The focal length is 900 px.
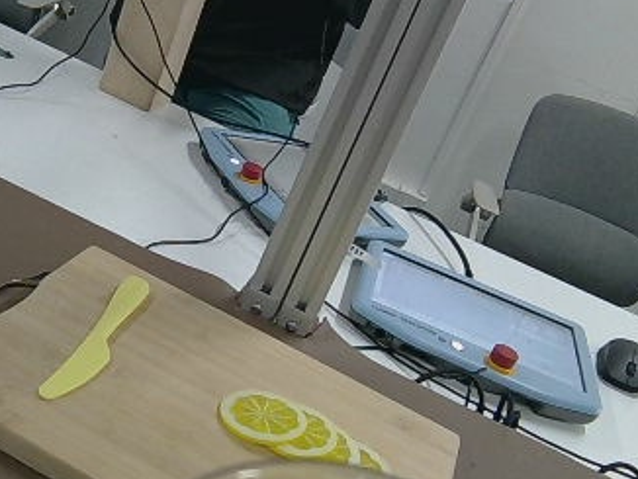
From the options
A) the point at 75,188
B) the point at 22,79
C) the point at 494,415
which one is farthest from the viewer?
the point at 22,79

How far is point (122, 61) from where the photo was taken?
1384 millimetres

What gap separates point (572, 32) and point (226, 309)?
1.99m

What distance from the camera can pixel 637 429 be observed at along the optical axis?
1105 mm

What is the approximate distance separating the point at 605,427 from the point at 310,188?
1.817ft

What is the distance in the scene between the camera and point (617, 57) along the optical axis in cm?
249.1

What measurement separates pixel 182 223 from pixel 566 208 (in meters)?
1.36

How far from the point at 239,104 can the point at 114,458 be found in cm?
116.1

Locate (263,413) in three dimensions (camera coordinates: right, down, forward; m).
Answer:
(-0.038, 0.118, 0.613)

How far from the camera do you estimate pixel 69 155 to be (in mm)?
1150

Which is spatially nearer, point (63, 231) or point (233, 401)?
point (233, 401)

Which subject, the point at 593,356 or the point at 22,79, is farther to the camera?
the point at 22,79

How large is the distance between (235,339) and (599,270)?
1.68 metres

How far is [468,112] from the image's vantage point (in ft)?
8.54

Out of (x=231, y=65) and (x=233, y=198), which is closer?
(x=233, y=198)

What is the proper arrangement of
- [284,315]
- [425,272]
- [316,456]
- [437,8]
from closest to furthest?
1. [316,456]
2. [437,8]
3. [284,315]
4. [425,272]

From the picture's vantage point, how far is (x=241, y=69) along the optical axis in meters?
1.64

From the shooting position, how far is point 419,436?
2.236ft

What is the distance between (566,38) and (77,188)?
1.76 m

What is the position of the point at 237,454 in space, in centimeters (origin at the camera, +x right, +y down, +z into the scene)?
(-5.2, 13.7, 57.6)

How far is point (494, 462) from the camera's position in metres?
0.72

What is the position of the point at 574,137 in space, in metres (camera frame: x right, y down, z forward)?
(0.591, -0.239, 2.198)

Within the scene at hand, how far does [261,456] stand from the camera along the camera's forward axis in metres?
0.58
